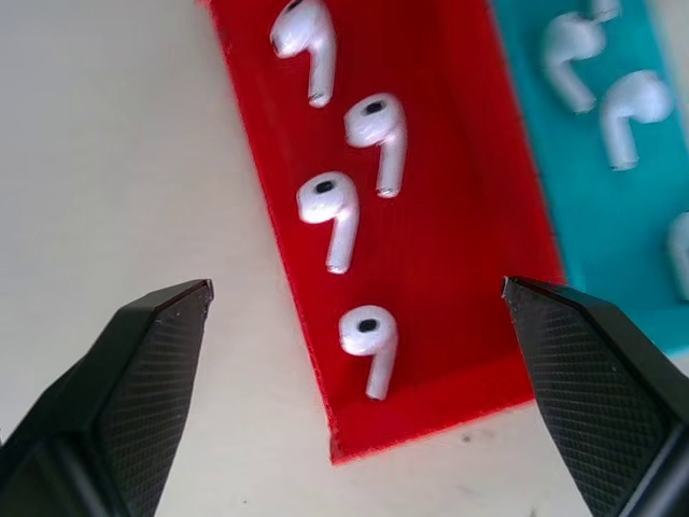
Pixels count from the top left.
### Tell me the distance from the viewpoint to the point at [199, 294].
~3.8 inches

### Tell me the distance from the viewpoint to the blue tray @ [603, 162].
~6.8 inches

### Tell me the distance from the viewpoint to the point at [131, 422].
~2.5 inches

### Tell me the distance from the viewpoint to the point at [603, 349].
~2.6 inches

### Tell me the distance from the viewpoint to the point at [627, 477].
~2.5 inches

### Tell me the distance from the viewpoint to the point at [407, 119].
~7.0 inches

